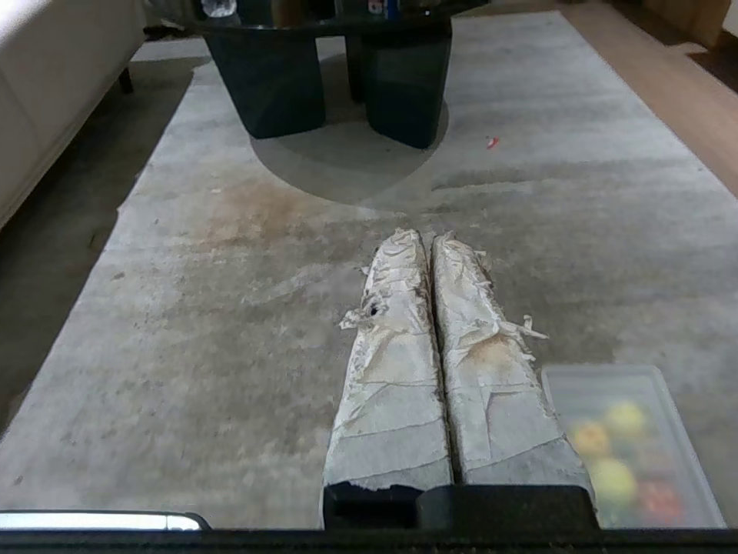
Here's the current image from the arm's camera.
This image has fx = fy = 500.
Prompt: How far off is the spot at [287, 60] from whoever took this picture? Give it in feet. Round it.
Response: 4

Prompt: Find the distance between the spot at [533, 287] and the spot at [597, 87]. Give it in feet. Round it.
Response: 3

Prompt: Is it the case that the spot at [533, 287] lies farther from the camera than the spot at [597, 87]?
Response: No.

